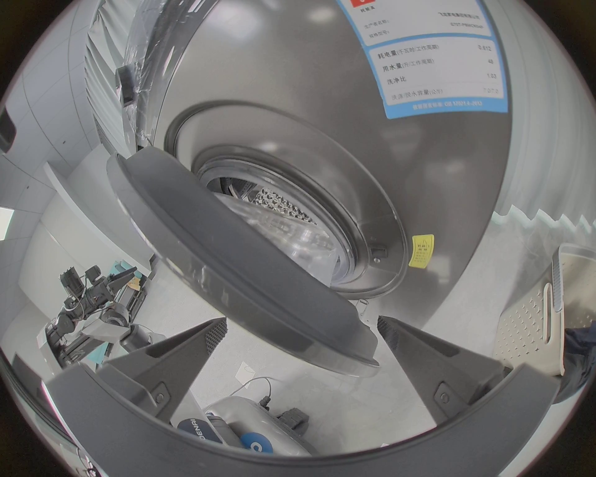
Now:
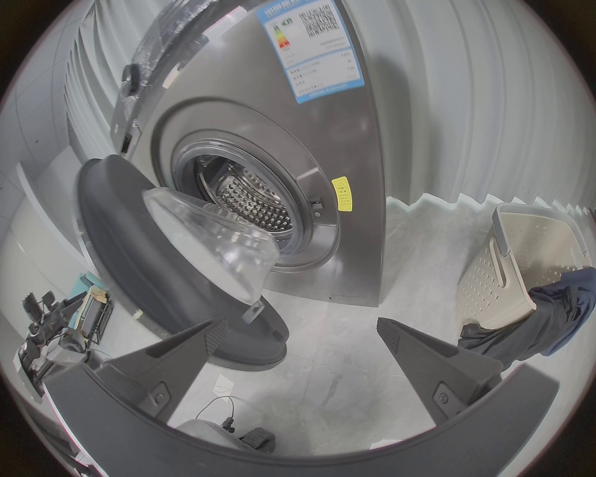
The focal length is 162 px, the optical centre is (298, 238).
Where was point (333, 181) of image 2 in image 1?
[414, 237]
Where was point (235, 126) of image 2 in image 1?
[270, 144]
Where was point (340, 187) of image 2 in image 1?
[421, 245]
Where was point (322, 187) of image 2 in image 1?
[393, 237]
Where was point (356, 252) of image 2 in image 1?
[412, 297]
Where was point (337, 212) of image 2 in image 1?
[405, 265]
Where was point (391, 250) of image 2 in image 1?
hidden
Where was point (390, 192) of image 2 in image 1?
hidden
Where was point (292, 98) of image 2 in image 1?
[375, 108]
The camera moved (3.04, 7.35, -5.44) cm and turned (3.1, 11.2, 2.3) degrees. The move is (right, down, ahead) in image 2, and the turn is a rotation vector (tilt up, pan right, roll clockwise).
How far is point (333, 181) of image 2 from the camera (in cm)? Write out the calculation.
Same point in image 1: (414, 237)
Lens distortion: too large to triangulate
Depth by eye ≈ 19.6 cm
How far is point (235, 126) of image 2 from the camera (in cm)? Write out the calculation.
Same point in image 1: (270, 144)
Lens distortion: too large to triangulate
Depth by eye ≈ 17.6 cm
